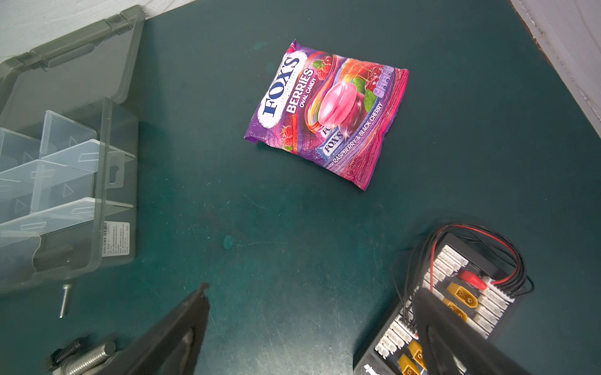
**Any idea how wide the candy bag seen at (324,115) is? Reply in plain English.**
The breadth of the candy bag seen at (324,115) is about 141 mm.

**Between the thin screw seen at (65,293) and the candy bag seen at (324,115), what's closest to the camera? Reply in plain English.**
For the thin screw seen at (65,293) versus the candy bag seen at (324,115), closer to the camera is the candy bag.

